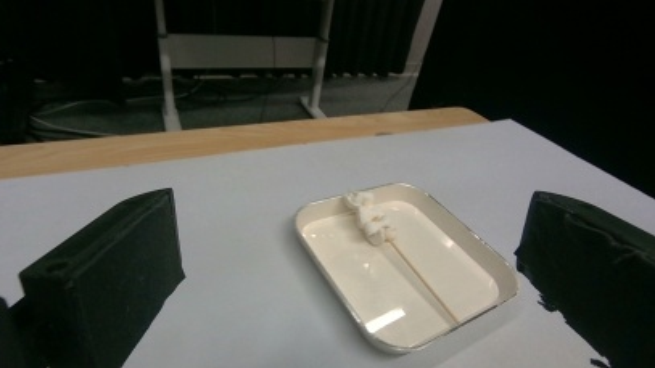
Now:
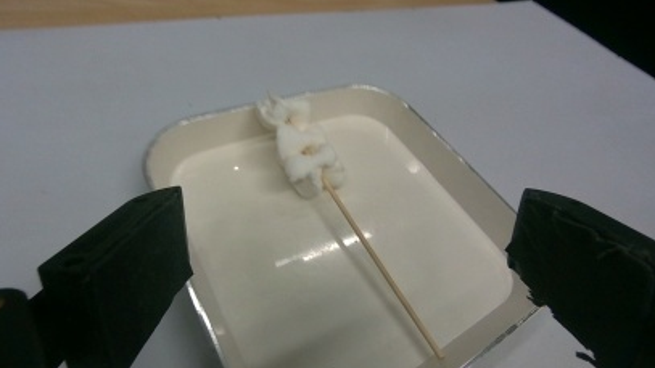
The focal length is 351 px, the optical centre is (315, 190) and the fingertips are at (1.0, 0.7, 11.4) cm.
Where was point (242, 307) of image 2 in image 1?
[355, 298]
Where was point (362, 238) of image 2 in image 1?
[411, 266]
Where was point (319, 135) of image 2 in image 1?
[380, 211]
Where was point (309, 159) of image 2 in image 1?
[377, 223]
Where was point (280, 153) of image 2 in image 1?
[361, 220]
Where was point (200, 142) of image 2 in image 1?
[314, 215]
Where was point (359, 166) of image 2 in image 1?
[402, 229]
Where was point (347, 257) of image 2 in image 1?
[403, 276]
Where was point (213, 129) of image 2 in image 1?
[322, 208]
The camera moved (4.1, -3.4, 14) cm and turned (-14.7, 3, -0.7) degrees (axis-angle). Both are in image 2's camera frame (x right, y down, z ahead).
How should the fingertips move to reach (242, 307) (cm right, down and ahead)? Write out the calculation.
Match in image 1: (355, 298)
Lens distortion: small
Corrected for the turn = (355, 298) rotated by (14.7, -3, 0.7) degrees = (334, 205)
Shift in y = 205 - 307 = -102 px
Pixels from centre = 205 - 190 = 15 px
Depth = (focal length * move down - pixels from centre * move ahead) / shift = (351 * (-3.4) - 15 * 14) / (-102) = (-1193.4 - 210) / (-102) = -1403.4 / (-102) = 13.8 cm
Right of the camera = (x - centre x) * depth / focal length = (242 - 315) * 13.8 / 351 = -2.9 cm
Down from the camera = (y - centre y) * depth / focal length = (307 - 190) * 13.8 / 351 = 4.6 cm
From the fingertips = (right, down, depth) - fingertips = (-2.9, 4.6, 13.8) - (1.0, 0.7, 11.4) = (-3.9, 3.9, 2.4) cm
If I closed now, would that point be between the fingertips? no
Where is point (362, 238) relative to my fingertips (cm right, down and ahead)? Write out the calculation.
Match in image 1: (411, 266)
Lens distortion: small
Corrected for the turn = (411, 266) rotated by (14.7, -3, 0.7) degrees = (389, 175)
Shift in y = 175 - 238 = -63 px
Pixels from centre = 175 - 190 = -15 px
Depth = (focal length * move down - pixels from centre * move ahead) / shift = (351 * (-3.4) - (-15) * 14) / (-63) = (-1193.4 - (-210)) / (-63) = -983.4 / (-63) = 15.6 cm
Right of the camera = (x - centre x) * depth / focal length = (362 - 315) * 15.6 / 351 = 2.1 cm
Down from the camera = (y - centre y) * depth / focal length = (238 - 190) * 15.6 / 351 = 2.1 cm
From the fingertips = (right, down, depth) - fingertips = (2.1, 2.1, 15.6) - (1.0, 0.7, 11.4) = (1.1, 1.4, 4.2) cm
If I closed now, would that point be between the fingertips? no
